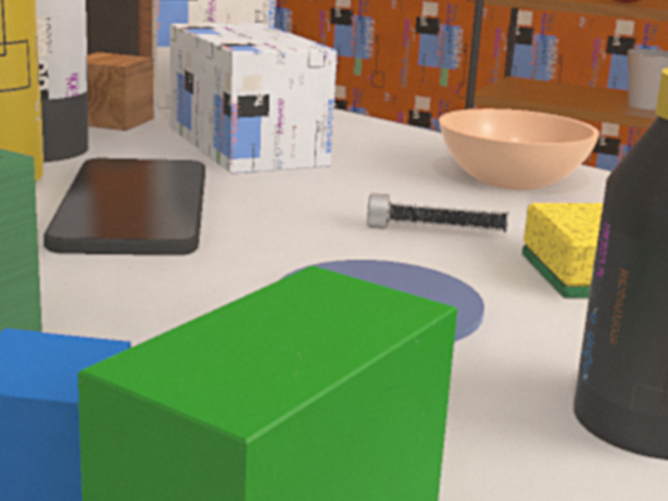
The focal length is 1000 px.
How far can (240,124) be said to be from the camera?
608mm

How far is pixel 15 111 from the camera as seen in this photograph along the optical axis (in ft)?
1.751

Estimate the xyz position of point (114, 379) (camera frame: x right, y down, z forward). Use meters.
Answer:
(-0.049, 0.029, 0.220)

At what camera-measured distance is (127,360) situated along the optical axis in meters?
0.230

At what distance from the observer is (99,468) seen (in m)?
0.228

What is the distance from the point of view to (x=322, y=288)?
10.93 inches

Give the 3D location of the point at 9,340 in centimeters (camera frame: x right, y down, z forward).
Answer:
(-9.4, 2.6, 28.9)

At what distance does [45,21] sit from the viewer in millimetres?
591

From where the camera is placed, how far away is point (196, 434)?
0.678 feet

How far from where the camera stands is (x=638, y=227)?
0.305 m

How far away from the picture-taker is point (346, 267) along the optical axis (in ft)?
1.510

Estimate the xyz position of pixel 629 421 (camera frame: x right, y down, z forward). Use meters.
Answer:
(0.095, 0.055, 0.322)
